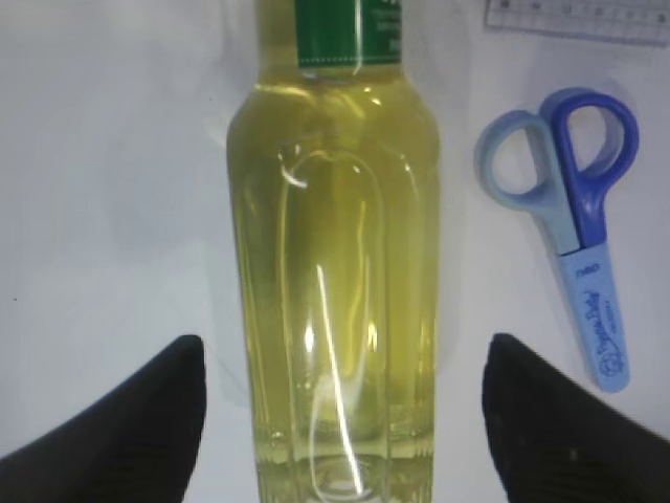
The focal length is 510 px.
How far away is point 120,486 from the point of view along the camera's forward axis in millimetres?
77

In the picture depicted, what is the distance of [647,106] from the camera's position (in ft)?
0.597

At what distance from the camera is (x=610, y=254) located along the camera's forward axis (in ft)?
0.657

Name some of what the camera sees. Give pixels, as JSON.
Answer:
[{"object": "bottle", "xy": [333, 272]}]

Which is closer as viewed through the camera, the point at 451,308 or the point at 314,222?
the point at 314,222

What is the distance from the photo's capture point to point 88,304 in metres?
0.208

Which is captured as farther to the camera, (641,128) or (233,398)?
(233,398)

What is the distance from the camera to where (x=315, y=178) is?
136 millimetres

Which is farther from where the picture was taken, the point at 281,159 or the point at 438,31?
the point at 438,31

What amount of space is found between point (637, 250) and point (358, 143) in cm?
13.2

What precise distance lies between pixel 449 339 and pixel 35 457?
0.167 m

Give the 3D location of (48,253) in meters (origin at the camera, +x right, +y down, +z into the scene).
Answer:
(-0.111, 0.007, 0.201)

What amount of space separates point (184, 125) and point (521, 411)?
0.472 ft

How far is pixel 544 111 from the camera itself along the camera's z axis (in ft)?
0.596

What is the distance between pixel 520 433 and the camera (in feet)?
0.326

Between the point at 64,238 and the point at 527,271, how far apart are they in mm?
179

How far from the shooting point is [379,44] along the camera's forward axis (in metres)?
0.132

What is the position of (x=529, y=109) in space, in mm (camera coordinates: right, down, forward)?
(68, -44, 183)
